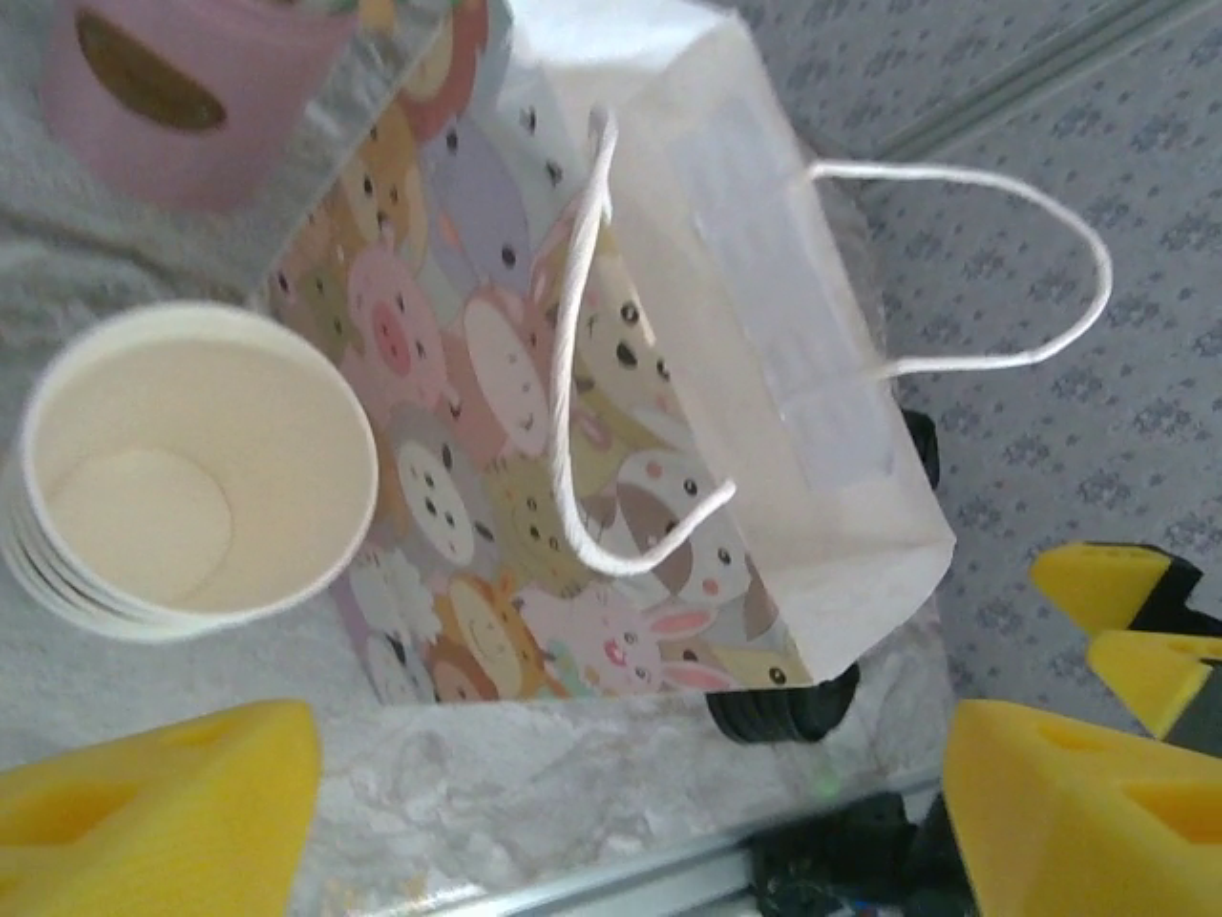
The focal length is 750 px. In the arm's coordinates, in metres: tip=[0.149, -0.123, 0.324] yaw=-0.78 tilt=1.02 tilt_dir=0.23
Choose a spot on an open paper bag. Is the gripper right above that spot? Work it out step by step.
Open paper bag: at (764, 363)
Spot straight below the gripper: (144, 736)
Gap right in the image ≈ 0.154 m
Gap up in the image ≈ 0.143 m
Image right, in the arm's axes = (cos(yaw), sin(yaw)) = (cos(-0.78), sin(-0.78)) = (0.711, -0.703)
Image up, in the arm's axes = (-sin(yaw), cos(yaw)) = (0.703, 0.711)
Move = gap right × image right + gap up × image up = 0.154 × (0.711, -0.703) + 0.143 × (0.703, 0.711) = (0.210, -0.007) m
Goal = tip + move = (0.149, -0.123) + (0.210, -0.007) = (0.359, -0.130) m
Distance to move = √(0.210² + (-0.007)²) = 0.210 m
Lined up (within 0.02 m)? 0.210 ≥ 0.02, so no
